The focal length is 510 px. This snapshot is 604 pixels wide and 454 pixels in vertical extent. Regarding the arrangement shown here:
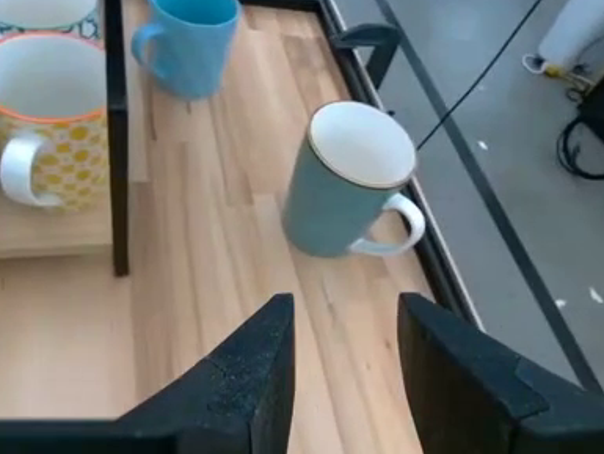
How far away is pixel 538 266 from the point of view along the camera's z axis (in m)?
1.76

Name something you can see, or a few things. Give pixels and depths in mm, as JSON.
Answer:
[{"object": "greyish mug", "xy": [345, 183], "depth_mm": 387}]

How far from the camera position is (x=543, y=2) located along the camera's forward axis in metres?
3.11

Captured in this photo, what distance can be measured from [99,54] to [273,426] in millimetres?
333

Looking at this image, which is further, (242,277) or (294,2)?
(294,2)

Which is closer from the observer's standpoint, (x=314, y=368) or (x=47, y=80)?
(x=47, y=80)

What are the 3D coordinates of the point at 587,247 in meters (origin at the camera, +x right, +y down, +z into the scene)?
(1.061, 0.075, 1.883)

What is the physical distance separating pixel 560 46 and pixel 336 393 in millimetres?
2754

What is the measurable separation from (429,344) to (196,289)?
0.36 metres

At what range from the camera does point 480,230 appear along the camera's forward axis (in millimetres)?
1783

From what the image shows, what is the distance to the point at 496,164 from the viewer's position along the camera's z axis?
6.661ft

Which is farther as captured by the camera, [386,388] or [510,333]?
[510,333]

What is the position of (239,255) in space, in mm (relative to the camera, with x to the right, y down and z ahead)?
(-56, 25, 457)

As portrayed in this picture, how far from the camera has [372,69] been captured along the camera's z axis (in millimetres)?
715

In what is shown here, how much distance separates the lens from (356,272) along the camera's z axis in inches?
19.05

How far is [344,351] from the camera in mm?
432

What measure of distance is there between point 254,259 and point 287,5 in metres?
0.42

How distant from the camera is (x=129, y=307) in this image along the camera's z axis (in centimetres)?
40.2
